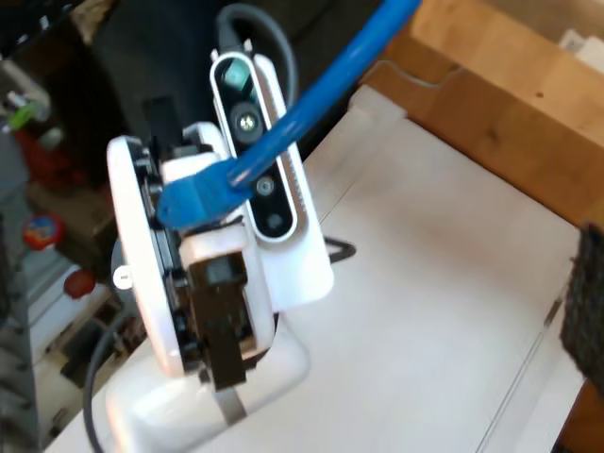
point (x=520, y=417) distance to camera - 172.0 cm.
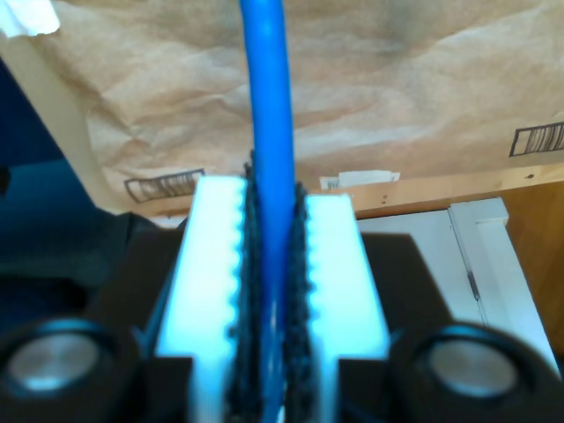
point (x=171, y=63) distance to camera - 41.0 cm.
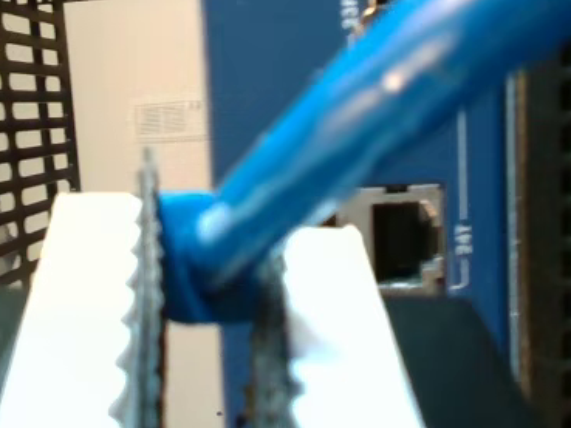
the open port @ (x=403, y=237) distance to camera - 14.4 cm.
